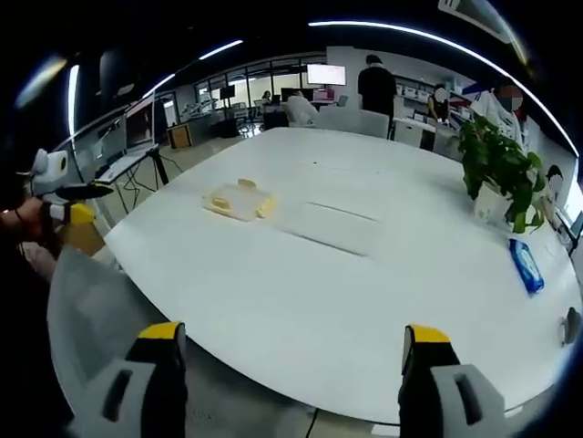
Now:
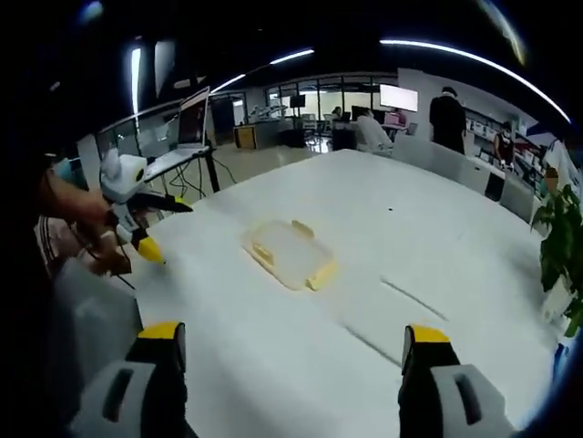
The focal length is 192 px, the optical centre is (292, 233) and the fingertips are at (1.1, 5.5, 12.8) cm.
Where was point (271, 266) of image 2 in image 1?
[227, 211]
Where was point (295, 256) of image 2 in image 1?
[244, 202]
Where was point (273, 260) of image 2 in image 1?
[229, 205]
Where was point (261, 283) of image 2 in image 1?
[221, 224]
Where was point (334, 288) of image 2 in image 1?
[277, 213]
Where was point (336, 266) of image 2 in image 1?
[275, 201]
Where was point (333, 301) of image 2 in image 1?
[278, 220]
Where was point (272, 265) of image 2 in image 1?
[229, 209]
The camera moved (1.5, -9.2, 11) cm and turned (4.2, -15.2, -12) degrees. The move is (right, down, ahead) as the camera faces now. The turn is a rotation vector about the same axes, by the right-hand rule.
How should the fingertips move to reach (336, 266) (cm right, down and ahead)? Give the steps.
Same point in image 1: (275, 201)
Lens distortion: small
Without the rotation = (275, 201) rotated by (-4.2, 15.2, 12) degrees = (332, 217)
Shift in y = 217 - 266 = -49 px
Pixels from centre = 217 - 233 = -16 px
Depth = (focal length · move down - pixels from centre · move ahead) / shift = (192 · (-9.2) - (-16) · 11) / (-49) = (-1766.4 - (-176)) / (-49) = -1590.4 / (-49) = 32.5 cm
Right of the camera ≈ 7.6 cm
Down from the camera ≈ 5.6 cm
Offset = (right, down, depth) - fingertips = (7.6, 5.6, 32.5) - (1.1, 5.5, 12.8) = (6.5, 0.1, 19.7) cm
If I closed now, would that point be between the fingertips? no
